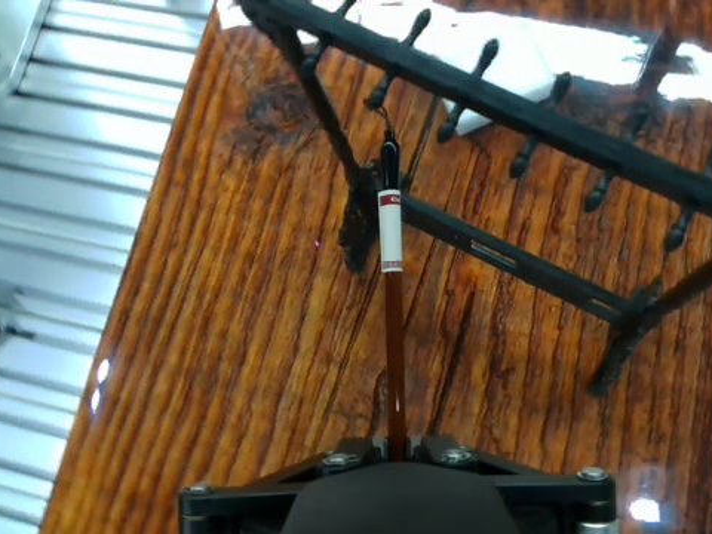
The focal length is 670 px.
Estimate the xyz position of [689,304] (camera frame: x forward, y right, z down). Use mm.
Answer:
(583, 298, 34)

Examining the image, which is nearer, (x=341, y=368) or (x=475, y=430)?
(x=475, y=430)

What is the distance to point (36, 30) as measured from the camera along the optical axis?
791 mm

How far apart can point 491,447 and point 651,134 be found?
334 mm

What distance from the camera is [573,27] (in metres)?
0.67

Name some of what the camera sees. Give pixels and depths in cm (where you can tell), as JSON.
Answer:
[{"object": "pen rack", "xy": [591, 149], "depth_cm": 27.7}, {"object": "brush", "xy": [392, 310]}]

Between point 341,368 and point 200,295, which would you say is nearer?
point 341,368

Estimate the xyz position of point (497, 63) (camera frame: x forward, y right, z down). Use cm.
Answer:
(65.0, 13.8, -19.9)

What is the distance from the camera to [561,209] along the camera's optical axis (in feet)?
2.06

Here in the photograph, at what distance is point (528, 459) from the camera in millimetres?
574

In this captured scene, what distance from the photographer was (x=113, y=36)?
0.78 metres

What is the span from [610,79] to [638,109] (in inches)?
1.63

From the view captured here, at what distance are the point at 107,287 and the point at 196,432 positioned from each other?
177 mm

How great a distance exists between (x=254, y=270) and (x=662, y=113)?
42.5 centimetres

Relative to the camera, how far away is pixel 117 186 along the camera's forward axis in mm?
723

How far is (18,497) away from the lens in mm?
651

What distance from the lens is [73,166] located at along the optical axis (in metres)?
0.74

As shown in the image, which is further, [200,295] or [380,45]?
[200,295]
